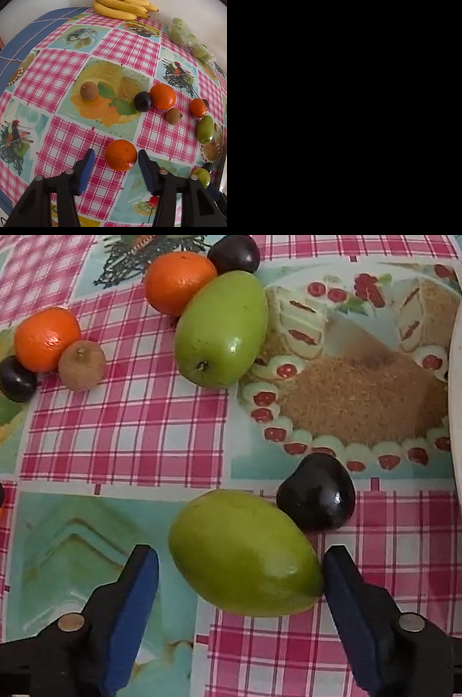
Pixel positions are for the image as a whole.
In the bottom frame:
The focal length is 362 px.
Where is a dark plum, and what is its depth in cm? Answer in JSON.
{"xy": [316, 490], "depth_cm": 11.5}
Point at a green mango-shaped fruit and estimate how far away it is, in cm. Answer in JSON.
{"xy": [246, 552], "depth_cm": 10.3}
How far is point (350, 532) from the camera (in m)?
0.127
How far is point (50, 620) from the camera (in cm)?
14.6
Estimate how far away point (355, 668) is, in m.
0.076
